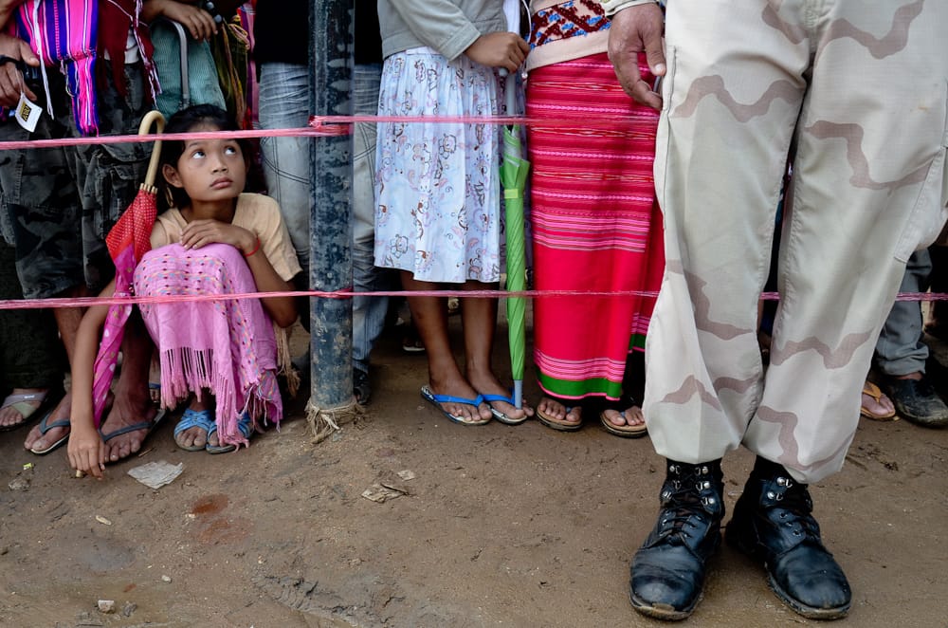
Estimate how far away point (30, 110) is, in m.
2.197
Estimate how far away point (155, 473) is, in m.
2.148
